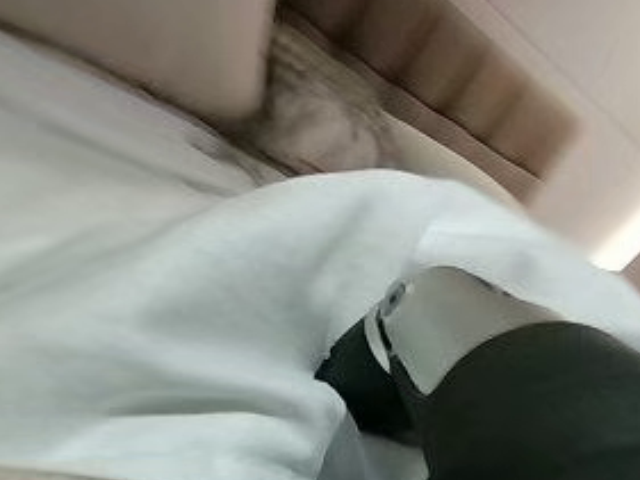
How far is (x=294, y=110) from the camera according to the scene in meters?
1.214

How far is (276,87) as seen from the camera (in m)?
1.207

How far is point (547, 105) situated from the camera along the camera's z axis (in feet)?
6.757

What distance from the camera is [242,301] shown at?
11.0 centimetres

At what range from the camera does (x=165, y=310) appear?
4.18 inches

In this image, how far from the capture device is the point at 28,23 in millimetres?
956

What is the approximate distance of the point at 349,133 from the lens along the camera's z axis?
50.52 inches

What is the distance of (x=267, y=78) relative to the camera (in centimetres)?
121.1

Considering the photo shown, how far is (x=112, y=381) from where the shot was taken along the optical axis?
104mm
